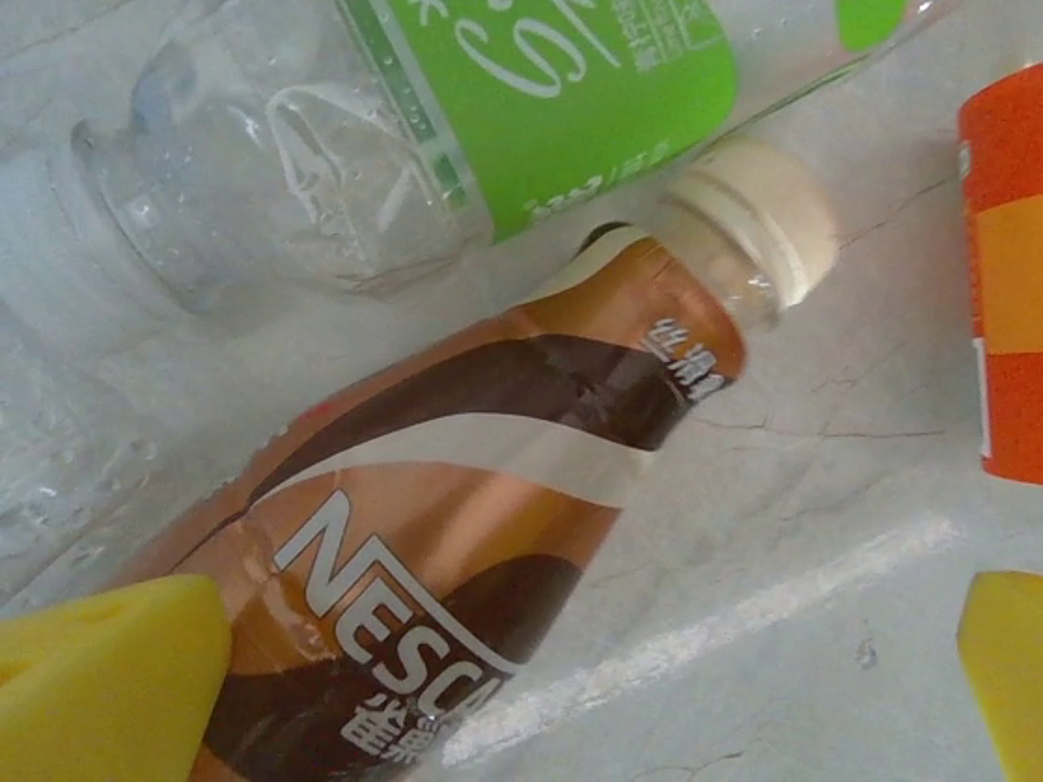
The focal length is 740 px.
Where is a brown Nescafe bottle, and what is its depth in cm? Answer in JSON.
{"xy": [469, 502], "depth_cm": 10.3}
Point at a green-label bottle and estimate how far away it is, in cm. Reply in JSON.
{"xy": [525, 55], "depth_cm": 9.6}
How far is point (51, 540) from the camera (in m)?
0.141
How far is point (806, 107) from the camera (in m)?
0.163
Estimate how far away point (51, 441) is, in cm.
14.1
